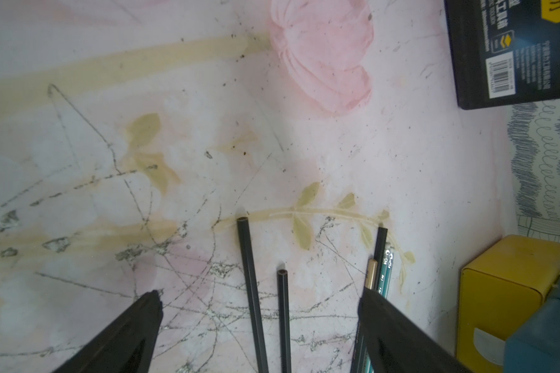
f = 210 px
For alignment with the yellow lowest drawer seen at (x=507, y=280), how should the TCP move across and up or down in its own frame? 0.314 m right, 0.135 m down.
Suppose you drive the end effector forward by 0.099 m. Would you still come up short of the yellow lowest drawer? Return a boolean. True
